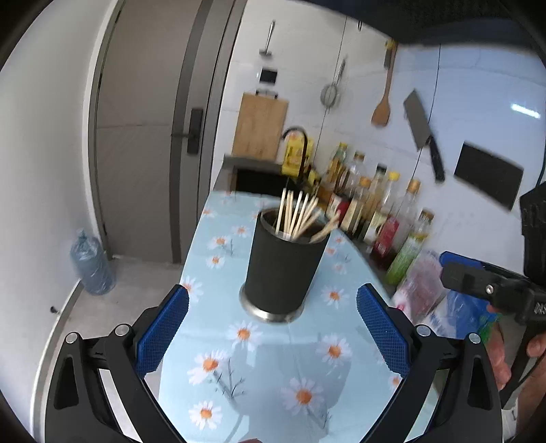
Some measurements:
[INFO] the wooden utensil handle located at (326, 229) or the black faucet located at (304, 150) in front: the wooden utensil handle
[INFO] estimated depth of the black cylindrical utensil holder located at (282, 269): 27.9 cm
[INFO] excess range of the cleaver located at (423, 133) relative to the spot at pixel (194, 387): 23.5 cm
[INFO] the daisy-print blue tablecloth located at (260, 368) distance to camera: 24.0 cm
